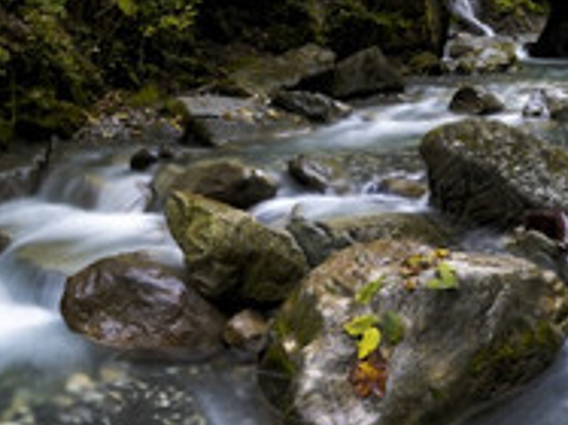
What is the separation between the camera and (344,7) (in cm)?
1536

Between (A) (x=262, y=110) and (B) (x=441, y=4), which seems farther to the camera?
(B) (x=441, y=4)

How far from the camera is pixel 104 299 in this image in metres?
6.82

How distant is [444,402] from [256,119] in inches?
275

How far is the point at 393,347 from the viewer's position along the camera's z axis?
18.3 feet

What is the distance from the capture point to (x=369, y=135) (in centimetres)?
1162

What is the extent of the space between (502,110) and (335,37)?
332 cm

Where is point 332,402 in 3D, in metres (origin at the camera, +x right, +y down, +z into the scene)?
(0.26, 0.99, 5.40)

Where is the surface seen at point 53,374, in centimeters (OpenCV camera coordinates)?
(-131, 95, 625)

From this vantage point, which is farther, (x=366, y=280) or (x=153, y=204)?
(x=153, y=204)

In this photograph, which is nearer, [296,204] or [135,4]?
[296,204]

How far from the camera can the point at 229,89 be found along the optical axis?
1295 centimetres

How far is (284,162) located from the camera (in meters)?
10.1

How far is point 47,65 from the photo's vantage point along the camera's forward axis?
10.6 metres

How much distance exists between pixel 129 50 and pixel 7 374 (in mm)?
7073

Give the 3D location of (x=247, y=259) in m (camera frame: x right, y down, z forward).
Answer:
(-0.22, 0.30, 6.74)

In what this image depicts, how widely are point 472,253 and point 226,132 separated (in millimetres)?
5150

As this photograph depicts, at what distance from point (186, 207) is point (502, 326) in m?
2.42

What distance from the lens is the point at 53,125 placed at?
413 inches

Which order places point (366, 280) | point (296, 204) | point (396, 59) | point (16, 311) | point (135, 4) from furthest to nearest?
point (396, 59) > point (135, 4) > point (296, 204) > point (16, 311) > point (366, 280)

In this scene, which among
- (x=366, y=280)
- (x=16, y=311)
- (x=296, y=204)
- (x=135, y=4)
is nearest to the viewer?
(x=366, y=280)

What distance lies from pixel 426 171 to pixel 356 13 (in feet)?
23.5

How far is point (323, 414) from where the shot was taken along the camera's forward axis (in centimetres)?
535
